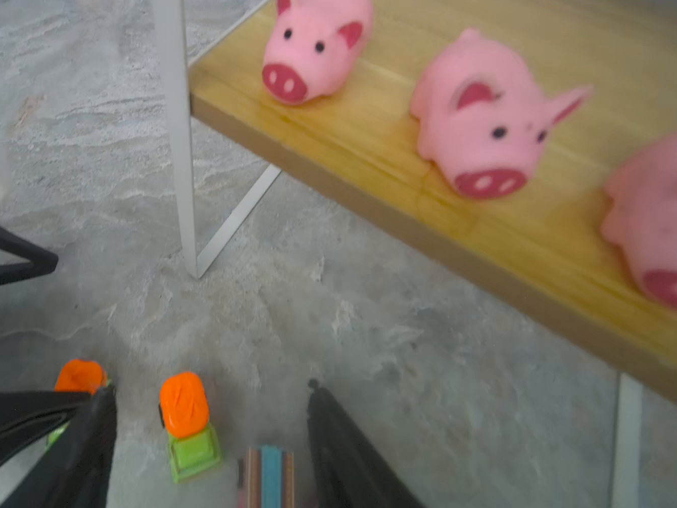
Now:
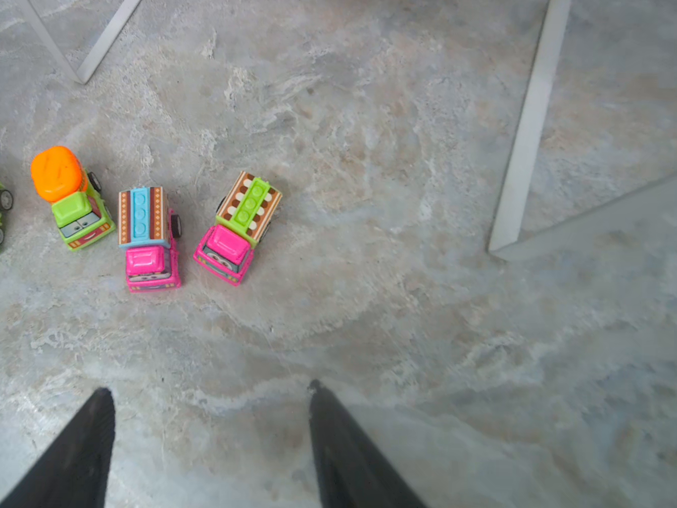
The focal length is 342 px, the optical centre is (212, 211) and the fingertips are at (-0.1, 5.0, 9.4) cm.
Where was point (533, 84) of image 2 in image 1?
[623, 395]
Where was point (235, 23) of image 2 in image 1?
[341, 252]
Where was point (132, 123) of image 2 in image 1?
[241, 335]
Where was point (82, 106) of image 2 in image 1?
[193, 302]
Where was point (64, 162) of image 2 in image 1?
[196, 397]
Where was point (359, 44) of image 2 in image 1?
[457, 307]
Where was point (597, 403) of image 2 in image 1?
out of view
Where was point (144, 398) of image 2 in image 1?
out of view
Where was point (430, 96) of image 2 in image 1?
[527, 383]
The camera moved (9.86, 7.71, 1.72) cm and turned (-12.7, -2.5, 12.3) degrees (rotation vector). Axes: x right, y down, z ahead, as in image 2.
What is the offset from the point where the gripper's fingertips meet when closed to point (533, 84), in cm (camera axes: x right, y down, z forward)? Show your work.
Same point in image 1: (623, 395)
Lens distortion: small, but non-square pixels can throw off triangulation
Depth ≈ 21.2 cm
Right of the camera ≈ 20.1 cm
Down from the camera ≈ -7.4 cm
From the fingertips = (right, down, depth) − fingertips = (20.1, -7.4, 21.2) − (-0.1, 5.0, 9.4) = (20.2, -12.4, 11.8) cm
Between the fingers? no
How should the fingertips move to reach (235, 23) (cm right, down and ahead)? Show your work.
Same point in image 1: (341, 252)
Lens distortion: small, but non-square pixels can throw off triangulation
Depth ≈ 25.4 cm
Right of the camera ≈ 1.7 cm
Down from the camera ≈ -13.2 cm
From the fingertips = (right, down, depth) − fingertips = (1.7, -13.2, 25.4) − (-0.1, 5.0, 9.4) = (1.8, -18.2, 16.0) cm
Between the fingers? no
